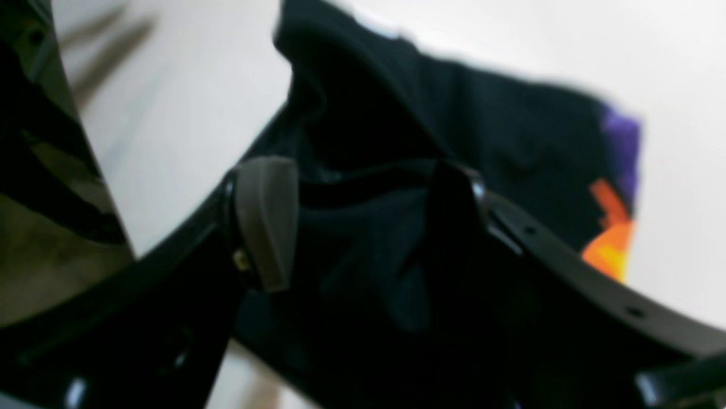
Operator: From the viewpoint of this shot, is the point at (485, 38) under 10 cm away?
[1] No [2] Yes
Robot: 1
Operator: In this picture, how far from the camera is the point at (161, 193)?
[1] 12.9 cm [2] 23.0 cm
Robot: 2
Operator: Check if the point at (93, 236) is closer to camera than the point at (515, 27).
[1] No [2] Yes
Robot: 1
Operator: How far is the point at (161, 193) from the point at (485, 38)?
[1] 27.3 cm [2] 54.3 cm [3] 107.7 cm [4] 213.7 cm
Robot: 1
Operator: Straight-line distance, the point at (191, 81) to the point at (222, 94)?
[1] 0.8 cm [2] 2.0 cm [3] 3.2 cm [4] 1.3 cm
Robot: 3
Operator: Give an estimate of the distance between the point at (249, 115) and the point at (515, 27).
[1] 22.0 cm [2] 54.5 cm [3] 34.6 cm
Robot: 1
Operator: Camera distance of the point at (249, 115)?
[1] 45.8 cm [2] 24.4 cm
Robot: 2
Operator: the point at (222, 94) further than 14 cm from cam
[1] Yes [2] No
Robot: 1
